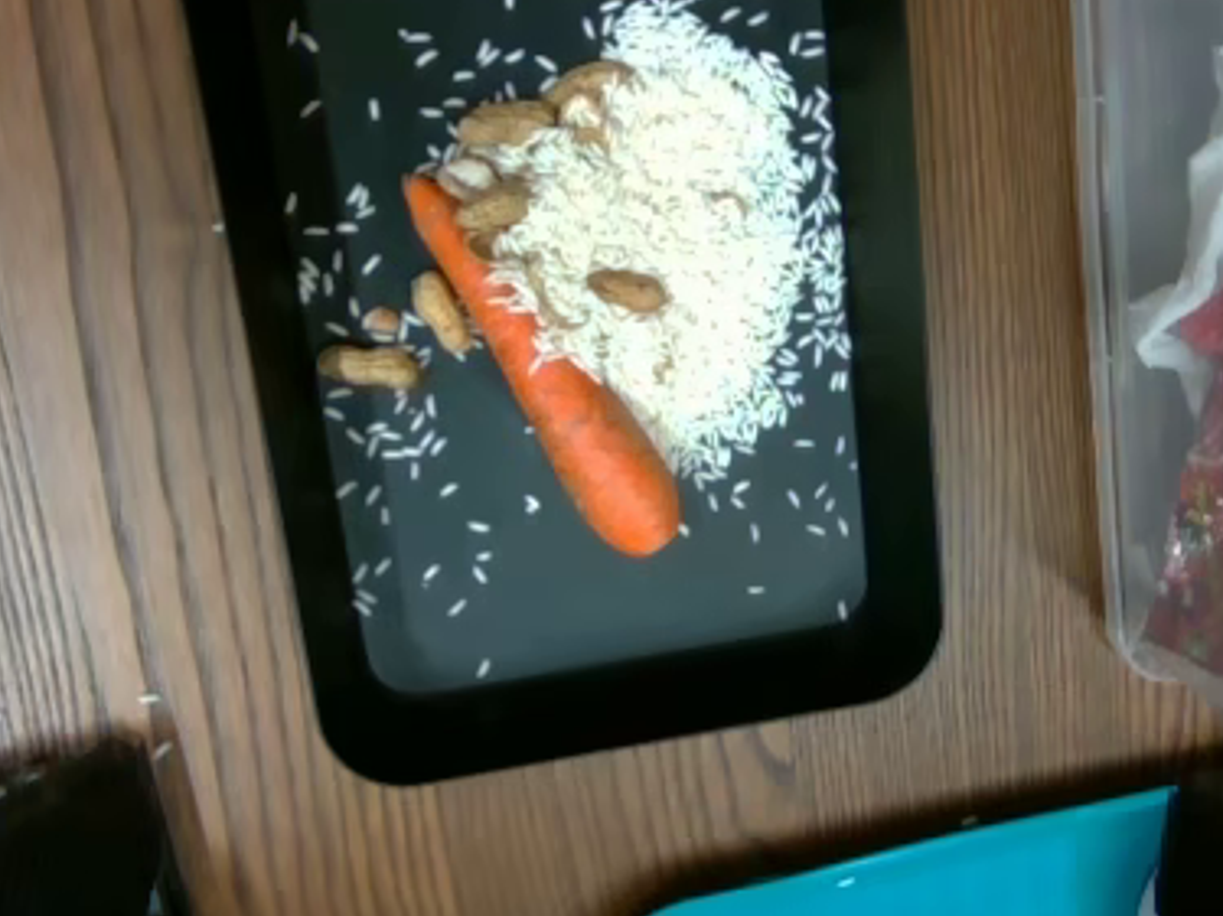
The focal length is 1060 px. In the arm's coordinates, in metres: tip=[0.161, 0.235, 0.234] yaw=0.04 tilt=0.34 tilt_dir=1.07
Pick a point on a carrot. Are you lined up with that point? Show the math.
Carrot: at (611, 471)
Where the gripper would land: (520, 421)
Gap right in the image: about 0.026 m
Gap up in the image: about -0.012 m
Image right, in the arm's axes = (cos(yaw), sin(yaw)) = (cos(0.04), sin(0.04)) = (0.999, 0.040)
Image up, in the arm's axes = (-sin(yaw), cos(yaw)) = (-0.040, 0.999)
Move = gap right * image right + gap up * image up = 0.026 * (0.999, 0.040) + (-0.012) * (-0.040, 0.999) = (0.026, -0.011) m
Goal = tip + move = (0.161, 0.235) + (0.026, -0.011) = (0.187, 0.224) m
Length of the move = sqrt(0.026^2 + (-0.011)^2) = 0.028 m
Lined up (within 0.02 m)? 0.028 >= 0.02, so no
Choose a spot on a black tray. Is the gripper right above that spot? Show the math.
Black tray: at (604, 650)
Where the gripper would land: (520, 421)
Gap right in the image: about 0.027 m
Gap up in the image: about -0.076 m
Image right, in the arm's axes = (cos(yaw), sin(yaw)) = (cos(0.04), sin(0.04)) = (0.999, 0.040)
Image up, in the arm's axes = (-sin(yaw), cos(yaw)) = (-0.040, 0.999)
Move = gap right * image right + gap up * image up = 0.027 * (0.999, 0.040) + (-0.076) * (-0.040, 0.999) = (0.030, -0.075) m
Goal = tip + move = (0.161, 0.235) + (0.030, -0.075) = (0.191, 0.160) m
Length of the move = sqrt(0.030^2 + (-0.075)^2) = 0.081 m
Lined up (within 0.02 m)? 0.081 >= 0.02, so no
